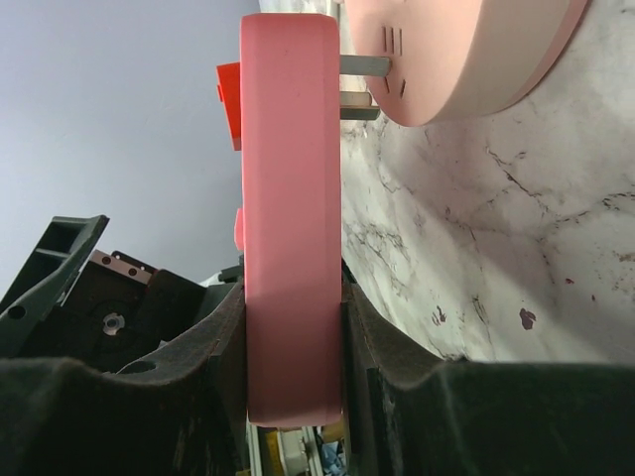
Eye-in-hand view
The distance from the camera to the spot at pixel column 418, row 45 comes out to 112 mm.
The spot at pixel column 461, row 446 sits 35 mm from the camera.
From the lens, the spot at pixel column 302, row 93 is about 112 mm away.
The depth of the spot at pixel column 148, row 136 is 734 mm.
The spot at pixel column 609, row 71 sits 88 mm from the camera.
